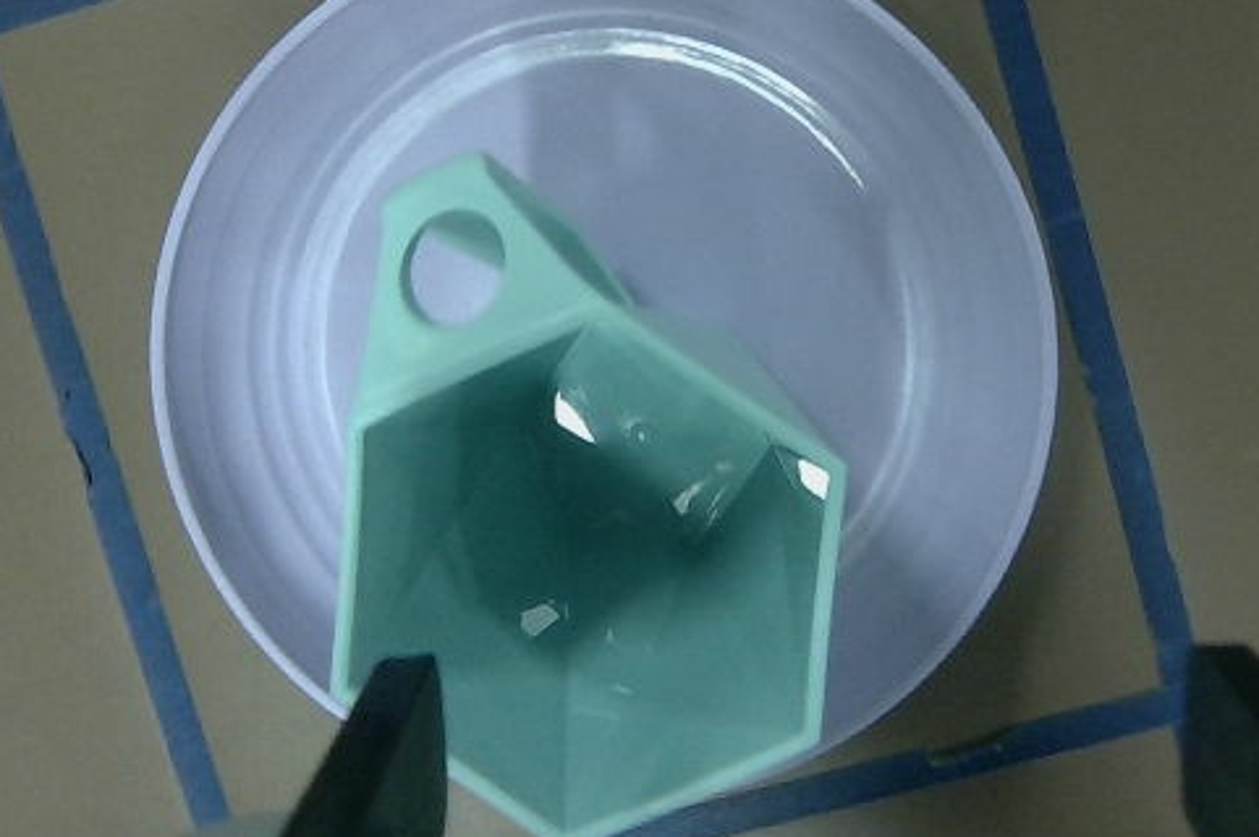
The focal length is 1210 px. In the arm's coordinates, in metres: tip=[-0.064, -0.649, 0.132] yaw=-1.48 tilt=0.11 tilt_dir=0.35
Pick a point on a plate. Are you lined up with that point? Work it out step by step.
Plate: pixel (776, 166)
Going straight down, the gripper lands at: (796, 602)
Offset right in the image ~ -0.001 m
Offset up in the image ~ 0.074 m
Image right, in the arm's axes = (cos(yaw), sin(yaw)) = (cos(-1.48), sin(-1.48)) = (0.091, -0.996)
Image up, in the arm's axes = (-sin(yaw), cos(yaw)) = (0.996, 0.091)
Move = offset right * image right + offset up * image up = -0.001 * (0.091, -0.996) + 0.074 * (0.996, 0.091) = (0.074, 0.008) m
Goal = tip + move = (-0.064, -0.649) + (0.074, 0.008) = (0.010, -0.641) m
Distance to move = sqrt(0.074**2 + 0.008**2) = 0.074 m
Lined up (within 0.02 m)? 0.074 >= 0.02, so no
